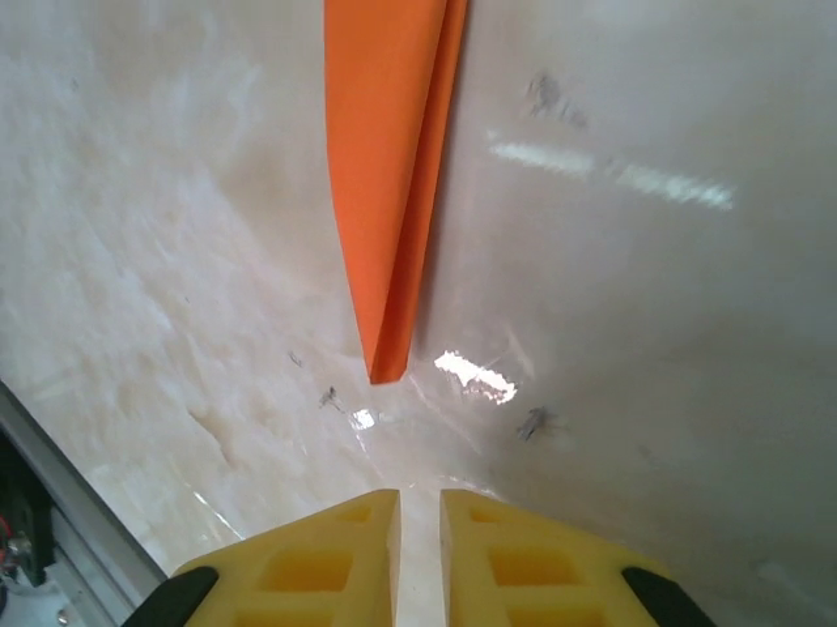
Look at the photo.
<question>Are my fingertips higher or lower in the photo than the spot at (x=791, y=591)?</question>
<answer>Higher</answer>
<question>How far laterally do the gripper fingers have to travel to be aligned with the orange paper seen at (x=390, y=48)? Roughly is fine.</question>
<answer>Left by 5 millimetres</answer>
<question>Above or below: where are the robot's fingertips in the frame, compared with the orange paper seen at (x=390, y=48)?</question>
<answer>Below</answer>
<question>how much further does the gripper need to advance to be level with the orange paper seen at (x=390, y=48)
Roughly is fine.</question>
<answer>Approximately 29 millimetres</answer>
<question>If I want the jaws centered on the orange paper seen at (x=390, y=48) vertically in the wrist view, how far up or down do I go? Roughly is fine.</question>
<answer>Up by 76 millimetres</answer>
